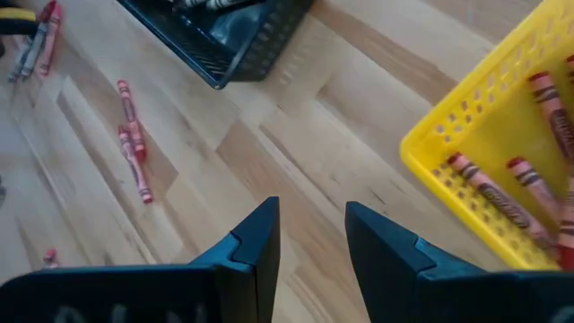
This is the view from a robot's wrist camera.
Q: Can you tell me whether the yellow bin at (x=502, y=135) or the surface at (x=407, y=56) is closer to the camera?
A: The yellow bin at (x=502, y=135)
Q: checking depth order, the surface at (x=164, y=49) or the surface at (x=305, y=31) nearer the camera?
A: The surface at (x=305, y=31)
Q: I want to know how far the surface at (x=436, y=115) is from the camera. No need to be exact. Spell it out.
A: One hundred twenty-four millimetres
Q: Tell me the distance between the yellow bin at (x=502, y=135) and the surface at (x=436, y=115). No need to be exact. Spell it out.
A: Sixty-two millimetres
